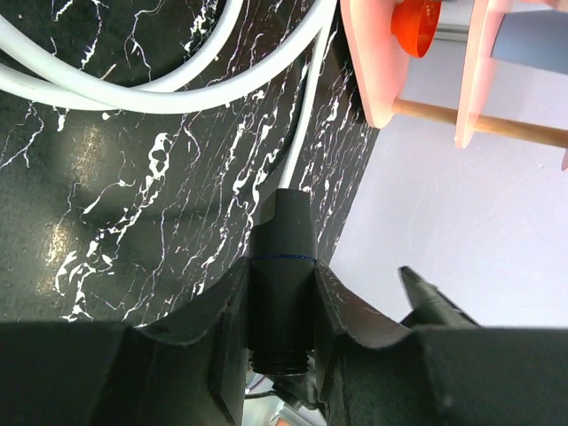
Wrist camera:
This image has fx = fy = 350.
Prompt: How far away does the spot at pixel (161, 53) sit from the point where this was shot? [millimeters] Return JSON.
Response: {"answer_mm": 285}

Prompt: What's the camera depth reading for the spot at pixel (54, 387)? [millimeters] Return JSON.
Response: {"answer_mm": 30}

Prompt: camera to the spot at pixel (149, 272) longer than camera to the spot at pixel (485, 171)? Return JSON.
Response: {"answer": false}

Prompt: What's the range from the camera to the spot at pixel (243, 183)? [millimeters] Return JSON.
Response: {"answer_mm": 438}

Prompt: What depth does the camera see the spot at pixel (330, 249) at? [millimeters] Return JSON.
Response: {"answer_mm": 797}

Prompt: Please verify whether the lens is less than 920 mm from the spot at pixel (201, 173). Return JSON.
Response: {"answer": true}

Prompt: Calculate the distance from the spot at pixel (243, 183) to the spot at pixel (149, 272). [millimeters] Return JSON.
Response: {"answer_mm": 156}

